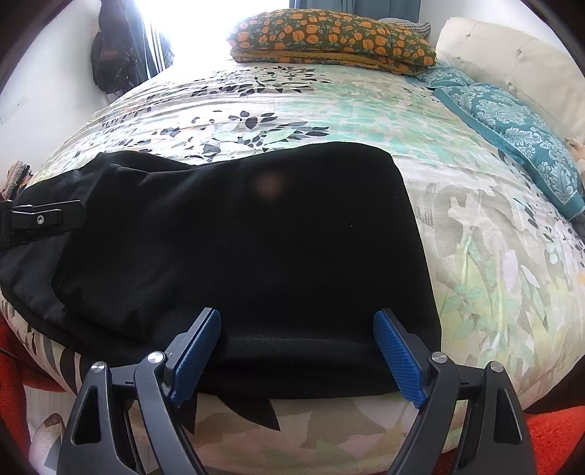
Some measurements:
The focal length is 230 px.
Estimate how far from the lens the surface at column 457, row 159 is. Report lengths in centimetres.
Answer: 26.1 centimetres.
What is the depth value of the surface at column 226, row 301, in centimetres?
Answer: It's 11.6 centimetres away.
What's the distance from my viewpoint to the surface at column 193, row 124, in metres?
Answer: About 0.311 metres from the camera.
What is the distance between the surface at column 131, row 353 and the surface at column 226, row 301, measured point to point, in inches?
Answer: Roughly 2.9 inches in a straight line.
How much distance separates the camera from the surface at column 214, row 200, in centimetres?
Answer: That's 14.0 centimetres.
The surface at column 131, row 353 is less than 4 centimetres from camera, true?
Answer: no
